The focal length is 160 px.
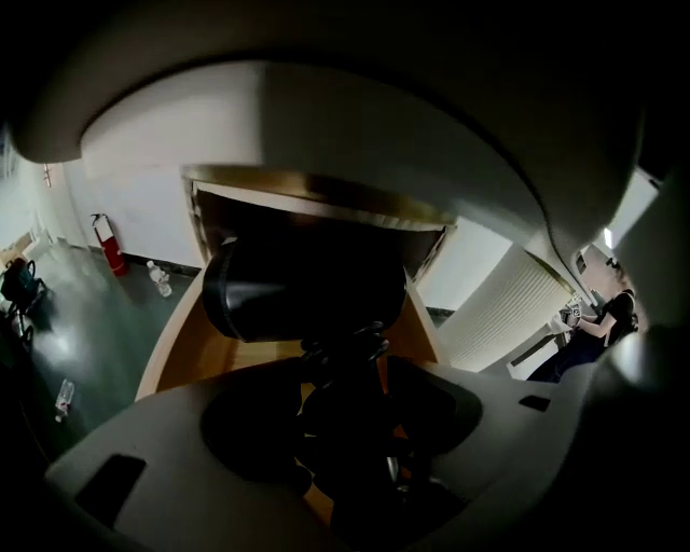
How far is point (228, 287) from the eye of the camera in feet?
0.27

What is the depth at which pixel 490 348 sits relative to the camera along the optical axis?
0.42 metres

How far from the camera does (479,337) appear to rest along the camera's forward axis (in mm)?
446

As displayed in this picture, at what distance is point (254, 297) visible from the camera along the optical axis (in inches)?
3.40

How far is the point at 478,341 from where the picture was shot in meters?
0.45

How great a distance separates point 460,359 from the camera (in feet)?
1.66

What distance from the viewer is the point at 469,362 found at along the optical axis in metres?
0.48

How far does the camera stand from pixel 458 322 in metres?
0.54

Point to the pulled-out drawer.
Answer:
[179, 345]
